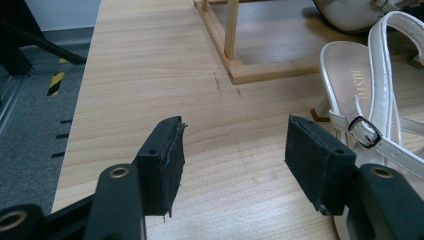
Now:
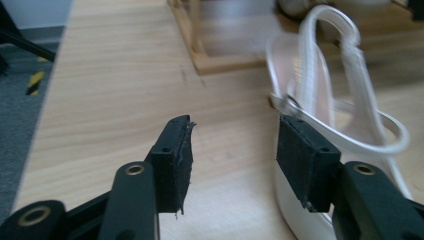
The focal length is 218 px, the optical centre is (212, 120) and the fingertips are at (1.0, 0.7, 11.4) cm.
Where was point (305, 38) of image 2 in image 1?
[374, 48]
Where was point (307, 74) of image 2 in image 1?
[378, 90]
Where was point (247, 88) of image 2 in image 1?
[287, 99]
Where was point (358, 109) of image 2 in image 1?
out of view
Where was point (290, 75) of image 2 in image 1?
[352, 90]
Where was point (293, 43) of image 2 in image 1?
[352, 53]
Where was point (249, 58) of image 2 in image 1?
[287, 66]
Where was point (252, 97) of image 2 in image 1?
[294, 109]
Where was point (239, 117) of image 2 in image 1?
[281, 132]
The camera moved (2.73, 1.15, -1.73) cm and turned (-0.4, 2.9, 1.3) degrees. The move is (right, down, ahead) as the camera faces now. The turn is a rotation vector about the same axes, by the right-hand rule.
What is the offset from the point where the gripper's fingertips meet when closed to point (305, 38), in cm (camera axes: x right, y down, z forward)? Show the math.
In image 1: (374, 48)
Lens distortion: small
Corrected for the turn = (374, 48) rotated by (0.4, -2.9, -1.3) degrees = (356, 45)
Shift in x = 356 - 305 = 51 px
Pixels from centre = 356 - 212 = 144 px
Depth = (focal length * move right - pixels from centre * move ahead) / shift = (218 * 2.73 - 144 * (-1.73)) / 51 = (595.14 - (-249.12)) / 51 = 844.26 / 51 = 16.6 cm
Right of the camera = (x - centre x) * depth / focal length = (305 - 212) * 16.6 / 218 = 7.1 cm
Down from the camera = (y - centre y) * depth / focal length = (38 - 120) * 16.6 / 218 = -6.2 cm
Offset = (right, down, depth) - fingertips = (7.1, -6.2, 16.6) - (1.0, 0.7, 11.4) = (6.1, -6.9, 5.2) cm
If I closed now, would that point be between the fingertips? no
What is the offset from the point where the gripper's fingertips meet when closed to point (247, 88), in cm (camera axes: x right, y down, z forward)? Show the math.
In image 1: (287, 99)
Lens distortion: small
Corrected for the turn = (287, 99) rotated by (0.4, -2.9, -1.3) degrees = (274, 96)
Shift in x = 274 - 247 = 27 px
Pixels from centre = 274 - 212 = 62 px
Depth = (focal length * move right - pixels from centre * move ahead) / shift = (218 * 2.73 - 62 * (-1.73)) / 27 = (595.14 - (-107.26)) / 27 = 702.4 / 27 = 26.0 cm
Right of the camera = (x - centre x) * depth / focal length = (247 - 212) * 26.0 / 218 = 4.2 cm
Down from the camera = (y - centre y) * depth / focal length = (88 - 120) * 26.0 / 218 = -3.8 cm
Offset = (right, down, depth) - fingertips = (4.2, -3.8, 26.0) - (1.0, 0.7, 11.4) = (3.2, -4.5, 14.6) cm
If I closed now, would that point be between the fingertips? no
